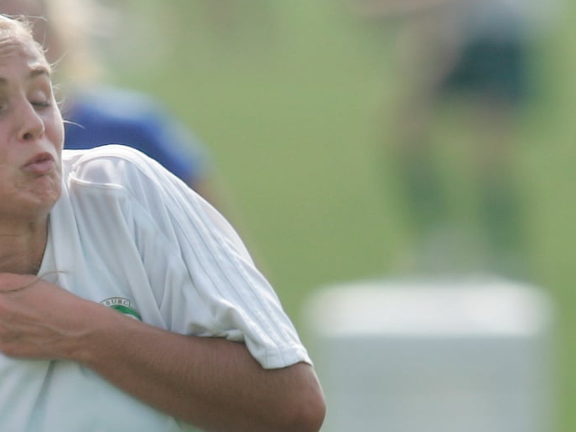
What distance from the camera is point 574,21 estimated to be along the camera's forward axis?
5215 centimetres

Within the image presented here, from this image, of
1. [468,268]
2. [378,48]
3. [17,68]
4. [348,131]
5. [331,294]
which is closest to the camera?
[17,68]

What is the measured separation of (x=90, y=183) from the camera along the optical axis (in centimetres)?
577

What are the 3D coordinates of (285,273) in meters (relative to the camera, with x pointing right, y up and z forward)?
(-0.02, -0.41, 23.75)

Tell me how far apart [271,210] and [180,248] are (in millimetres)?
22888

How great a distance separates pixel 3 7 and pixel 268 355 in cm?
426

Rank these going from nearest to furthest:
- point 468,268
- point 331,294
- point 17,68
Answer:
1. point 17,68
2. point 331,294
3. point 468,268

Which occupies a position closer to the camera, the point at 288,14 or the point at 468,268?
the point at 468,268

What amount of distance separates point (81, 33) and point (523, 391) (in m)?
2.57

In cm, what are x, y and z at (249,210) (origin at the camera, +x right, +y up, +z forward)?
(-32, 5, 2844)

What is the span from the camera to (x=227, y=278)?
18.4 ft

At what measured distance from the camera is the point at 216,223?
19.1 feet

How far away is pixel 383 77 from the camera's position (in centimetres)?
4321

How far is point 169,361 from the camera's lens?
5.43 metres

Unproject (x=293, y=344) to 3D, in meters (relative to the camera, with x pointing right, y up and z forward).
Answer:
(0.01, -0.21, 5.60)

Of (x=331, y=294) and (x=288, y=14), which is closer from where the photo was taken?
(x=331, y=294)

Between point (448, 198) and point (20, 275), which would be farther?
point (448, 198)

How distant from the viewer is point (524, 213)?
27.6 meters

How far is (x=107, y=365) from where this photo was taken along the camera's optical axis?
214 inches

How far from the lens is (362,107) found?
39.4 meters

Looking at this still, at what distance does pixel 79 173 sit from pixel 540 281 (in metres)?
18.0

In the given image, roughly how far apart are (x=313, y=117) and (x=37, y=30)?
93.9 feet

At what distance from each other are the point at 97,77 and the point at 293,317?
9.75 meters
